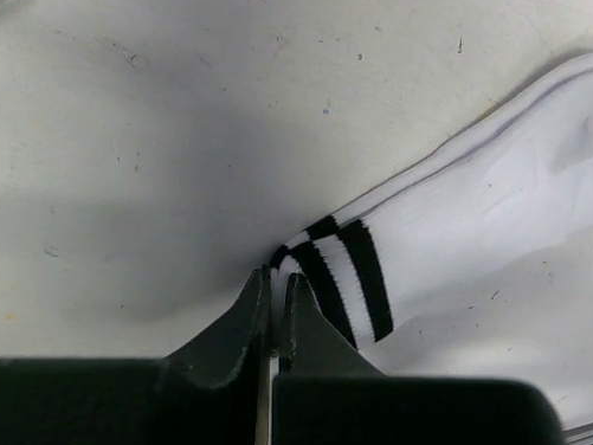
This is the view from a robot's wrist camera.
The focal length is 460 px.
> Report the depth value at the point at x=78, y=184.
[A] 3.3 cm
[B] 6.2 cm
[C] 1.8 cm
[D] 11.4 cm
D
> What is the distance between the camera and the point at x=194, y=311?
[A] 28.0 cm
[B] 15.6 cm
B
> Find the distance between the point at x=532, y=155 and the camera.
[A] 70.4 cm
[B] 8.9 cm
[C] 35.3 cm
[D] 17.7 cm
D
